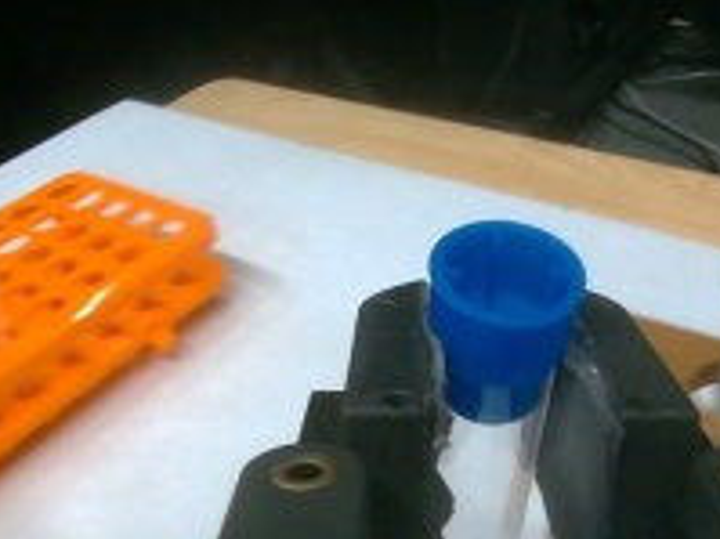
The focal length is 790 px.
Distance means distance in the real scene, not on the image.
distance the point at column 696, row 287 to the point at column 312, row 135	1.1ft
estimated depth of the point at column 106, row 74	4.5ft
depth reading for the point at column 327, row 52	5.5ft
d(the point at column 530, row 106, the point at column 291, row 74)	1.7ft
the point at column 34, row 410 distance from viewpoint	1.1ft
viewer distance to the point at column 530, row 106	5.5ft
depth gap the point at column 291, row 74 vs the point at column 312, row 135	3.6ft
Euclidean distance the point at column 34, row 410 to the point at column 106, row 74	3.8ft
